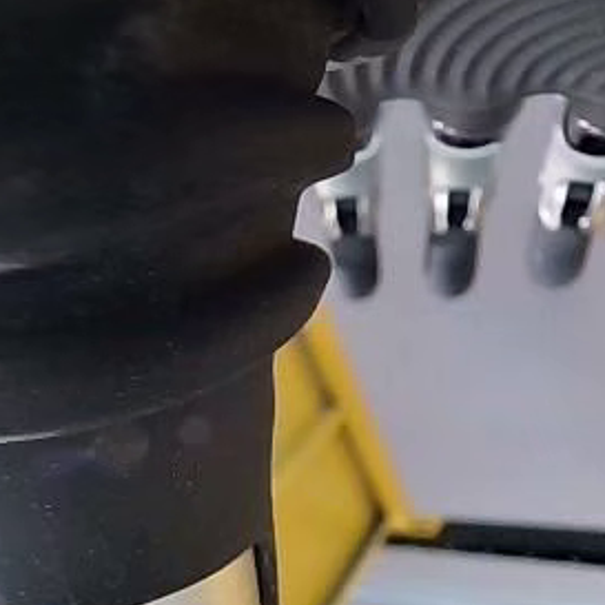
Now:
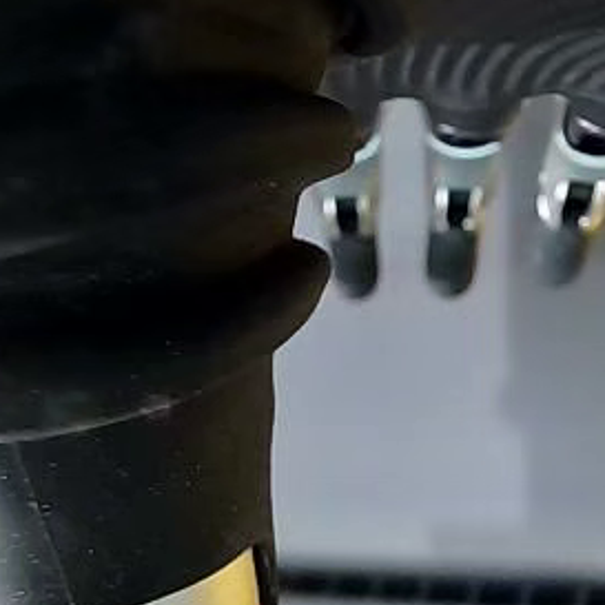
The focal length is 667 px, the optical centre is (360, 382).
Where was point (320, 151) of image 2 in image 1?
on the gripper
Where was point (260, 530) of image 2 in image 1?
on the gripper
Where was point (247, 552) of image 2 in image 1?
on the gripper
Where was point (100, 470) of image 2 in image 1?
on the gripper
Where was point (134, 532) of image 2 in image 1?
on the gripper
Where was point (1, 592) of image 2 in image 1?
on the gripper
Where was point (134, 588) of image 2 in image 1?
on the gripper
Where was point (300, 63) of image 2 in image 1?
on the gripper
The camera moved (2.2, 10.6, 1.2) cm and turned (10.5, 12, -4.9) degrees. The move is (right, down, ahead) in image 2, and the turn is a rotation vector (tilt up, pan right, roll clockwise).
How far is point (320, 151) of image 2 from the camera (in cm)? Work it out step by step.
In image 1: it moves with the camera, so can't triangulate
Depth by eye ≈ 6.4 cm
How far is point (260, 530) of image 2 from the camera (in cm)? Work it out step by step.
In image 1: it moves with the camera, so can't triangulate
Depth by eye ≈ 8.3 cm
